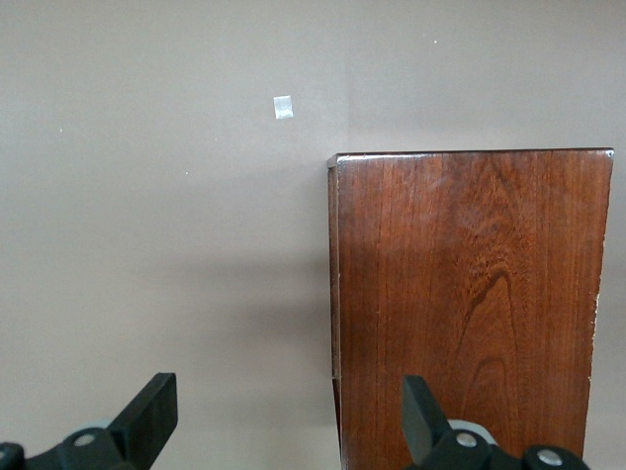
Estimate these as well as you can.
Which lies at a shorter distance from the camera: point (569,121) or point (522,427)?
point (522,427)
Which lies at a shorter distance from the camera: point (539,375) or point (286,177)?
point (539,375)
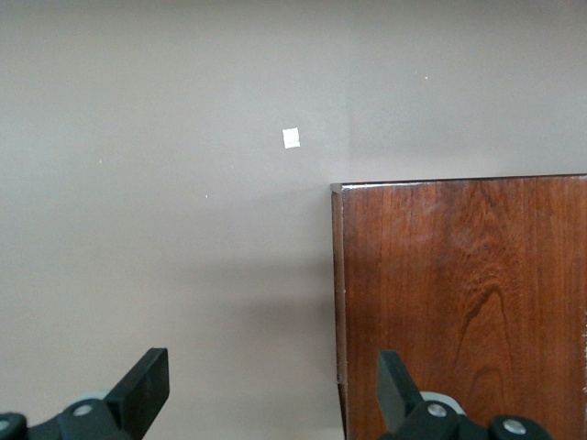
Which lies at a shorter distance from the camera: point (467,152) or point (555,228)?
point (555,228)
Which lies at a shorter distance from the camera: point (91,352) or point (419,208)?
point (419,208)
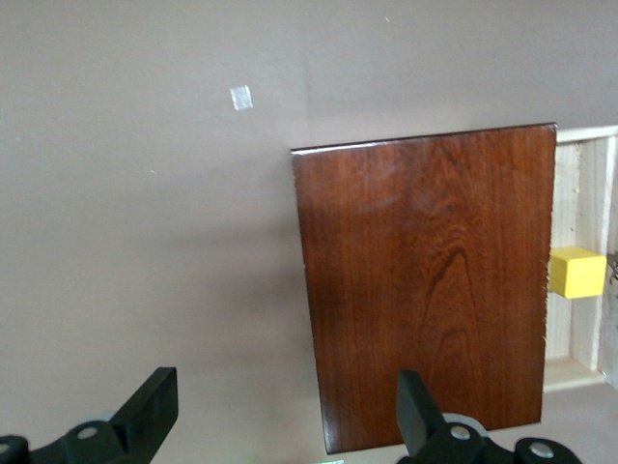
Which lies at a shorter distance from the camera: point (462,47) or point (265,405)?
point (462,47)
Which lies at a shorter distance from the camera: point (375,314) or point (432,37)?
point (375,314)
